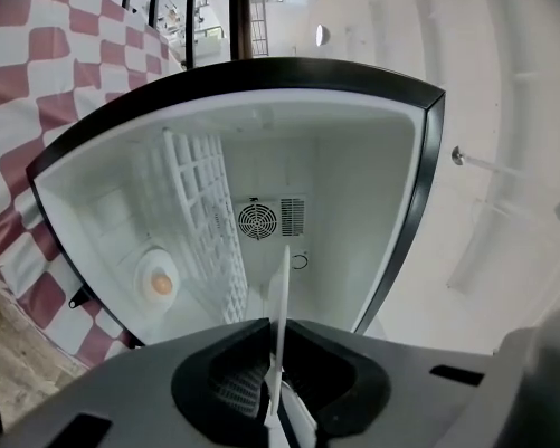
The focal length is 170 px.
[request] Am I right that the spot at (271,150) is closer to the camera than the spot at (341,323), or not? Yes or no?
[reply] No
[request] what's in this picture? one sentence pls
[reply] A gripper reaches toward an open white box with a dark rim, which has a white slotted divider and a round fan grille inside, next to a red and white checkered cloth.
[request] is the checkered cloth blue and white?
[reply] No, the checks are red and white.
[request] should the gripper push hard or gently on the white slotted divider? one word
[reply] Gently
